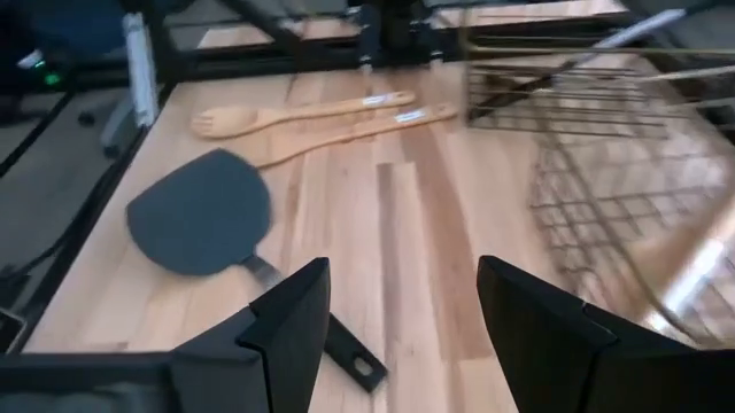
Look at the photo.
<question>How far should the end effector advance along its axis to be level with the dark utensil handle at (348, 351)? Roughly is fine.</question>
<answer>Roughly 14 cm.</answer>
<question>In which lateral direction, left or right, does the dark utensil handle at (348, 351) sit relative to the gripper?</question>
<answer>From what I can see, left.</answer>
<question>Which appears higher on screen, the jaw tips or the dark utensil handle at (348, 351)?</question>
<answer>In the picture, the jaw tips appear higher than the dark utensil handle at (348, 351).</answer>
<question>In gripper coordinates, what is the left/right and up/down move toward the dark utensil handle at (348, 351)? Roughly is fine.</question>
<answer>You'd move 3 cm to the left and 15 cm down.</answer>
